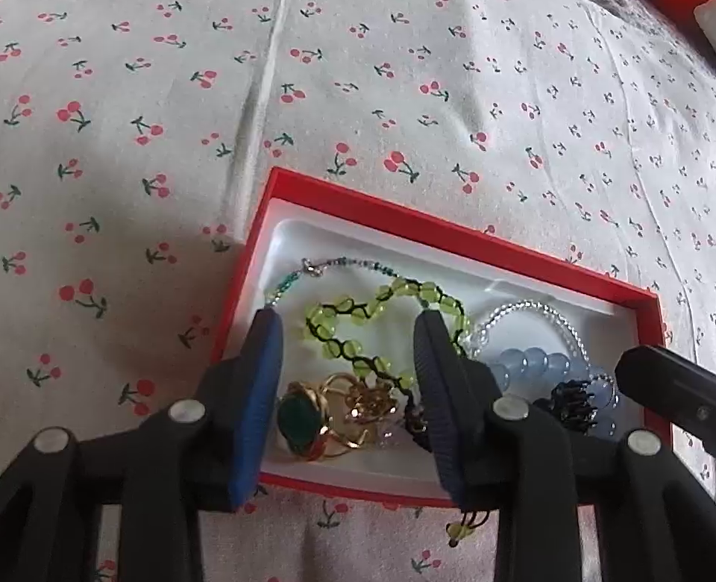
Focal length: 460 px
Depth estimate for the box at (441, 237), please. Use mm. No need to be exact.
Answer: The box at (441, 237) sits about 162 mm away.
What depth would a depth sensor at the camera report for the spot at (274, 483) (mm)? No need to be exact.
Answer: About 110 mm.
Let me know the depth of the spot at (666, 499). Use mm. No need to be exact.
Answer: 58 mm.
Find the distance between the spot at (4, 23) and the camera. Use mm. No need to be exact.
Answer: Roughly 168 mm from the viewpoint.
which of the spot at (527, 278) and the spot at (670, 395) does the camera see from farther away
Answer: The spot at (527, 278) is the more distant one.
Looking at this photo, is the spot at (656, 311) or the spot at (351, 196) farther from where the picture was taken?
Answer: The spot at (656, 311) is further away.
